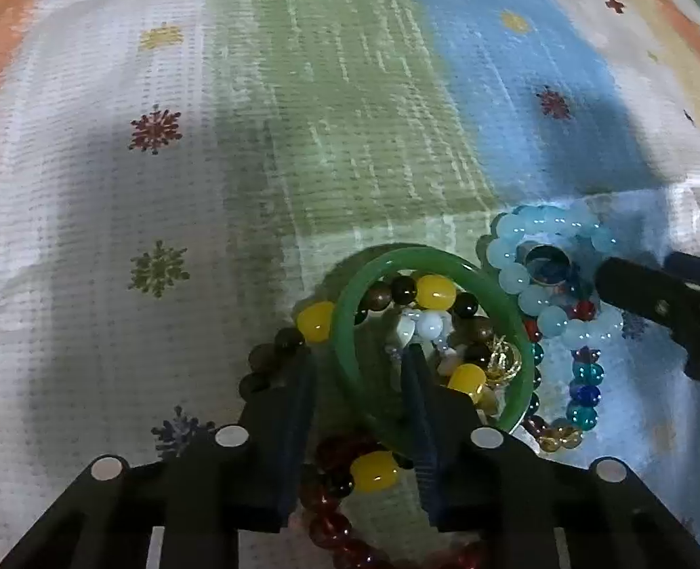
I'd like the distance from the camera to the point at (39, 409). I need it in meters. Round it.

Close to 0.11 m.

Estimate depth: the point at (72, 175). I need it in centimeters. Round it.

I'd estimate 13 cm.

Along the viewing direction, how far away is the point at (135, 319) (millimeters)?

Roughly 124 mm from the viewpoint.

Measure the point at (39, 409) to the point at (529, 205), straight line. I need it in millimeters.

About 204 mm.

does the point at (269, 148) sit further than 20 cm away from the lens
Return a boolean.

false

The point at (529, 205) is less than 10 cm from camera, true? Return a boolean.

false

